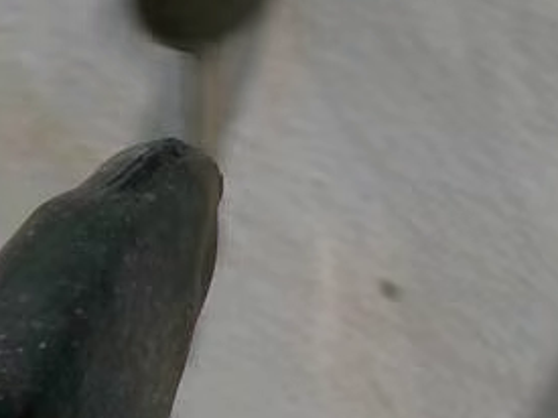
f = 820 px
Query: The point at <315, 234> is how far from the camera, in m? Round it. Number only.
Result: 0.15
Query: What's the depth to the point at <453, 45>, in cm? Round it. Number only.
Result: 12
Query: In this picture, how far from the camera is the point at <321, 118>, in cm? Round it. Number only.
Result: 14
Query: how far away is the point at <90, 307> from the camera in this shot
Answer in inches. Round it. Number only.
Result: 3
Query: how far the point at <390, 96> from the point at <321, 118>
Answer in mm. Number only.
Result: 15
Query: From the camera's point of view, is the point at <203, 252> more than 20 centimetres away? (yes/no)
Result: No
